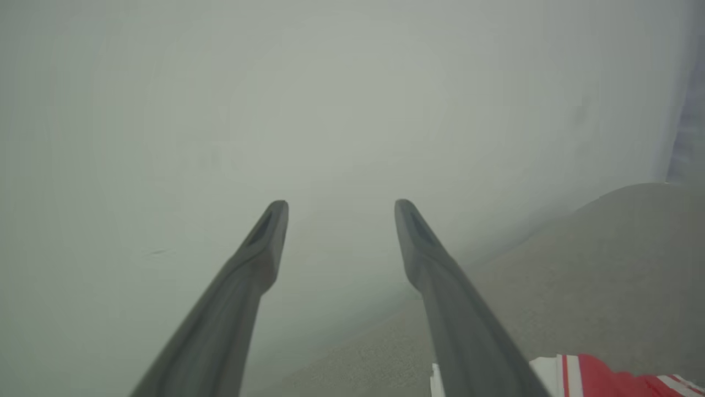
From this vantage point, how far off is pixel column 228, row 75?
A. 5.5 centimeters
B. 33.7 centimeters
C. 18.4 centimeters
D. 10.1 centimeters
B. 33.7 centimeters
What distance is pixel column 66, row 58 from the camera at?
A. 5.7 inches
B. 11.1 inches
B. 11.1 inches
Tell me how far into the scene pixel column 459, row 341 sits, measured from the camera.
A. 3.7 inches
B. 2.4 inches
B. 2.4 inches
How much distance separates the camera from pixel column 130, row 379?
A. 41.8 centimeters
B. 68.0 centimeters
A. 41.8 centimeters
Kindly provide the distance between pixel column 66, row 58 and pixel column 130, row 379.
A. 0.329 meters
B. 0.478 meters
B. 0.478 meters
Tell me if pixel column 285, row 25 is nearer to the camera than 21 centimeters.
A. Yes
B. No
B. No
